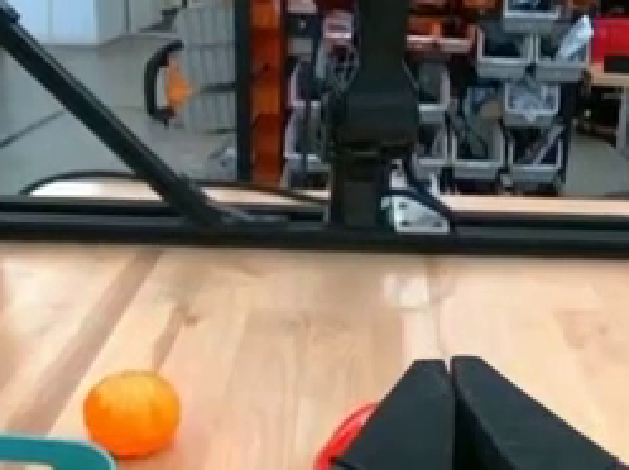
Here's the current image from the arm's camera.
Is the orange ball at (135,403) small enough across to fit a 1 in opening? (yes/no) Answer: No.
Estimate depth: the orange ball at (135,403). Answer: About 0.44 m from the camera.
